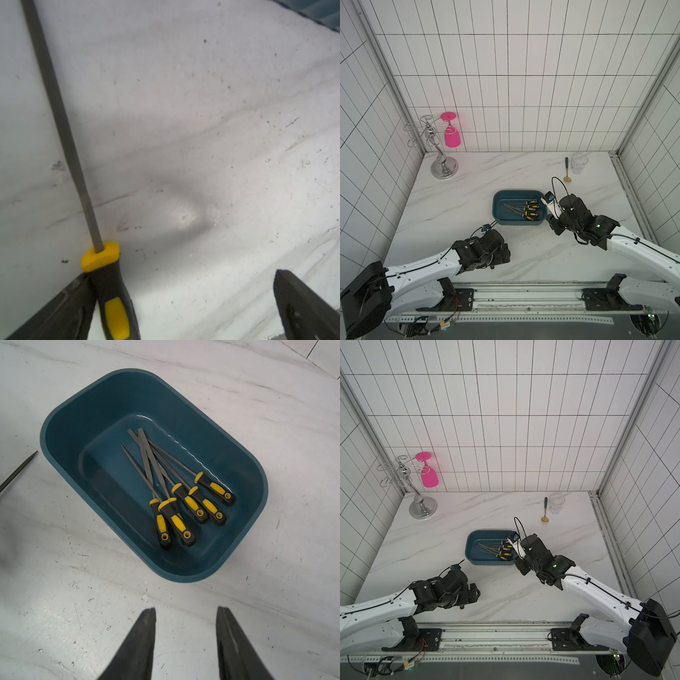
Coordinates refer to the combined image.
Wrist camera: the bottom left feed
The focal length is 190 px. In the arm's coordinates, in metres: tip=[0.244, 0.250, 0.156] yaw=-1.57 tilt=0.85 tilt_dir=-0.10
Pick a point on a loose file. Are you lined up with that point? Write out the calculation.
Loose file: pixel (1, 488)
Where the gripper would land if lowered vertically: (175, 603)
Gap right in the image: about -0.231 m
Gap up in the image: about 0.128 m
Image right, in the arm's axes = (cos(yaw), sin(yaw)) = (cos(-1.57), sin(-1.57)) = (0.001, -1.000)
Image up, in the arm's axes = (-sin(yaw), cos(yaw)) = (1.000, 0.001)
Move = gap right * image right + gap up * image up = -0.231 * (0.001, -1.000) + 0.128 * (1.000, 0.001) = (0.128, 0.231) m
Goal = tip + move = (0.244, 0.250) + (0.128, 0.231) = (0.372, 0.481) m
Length of the move = sqrt(0.128^2 + 0.231^2) = 0.264 m
Lined up (within 0.02 m)? 0.264 >= 0.02, so no
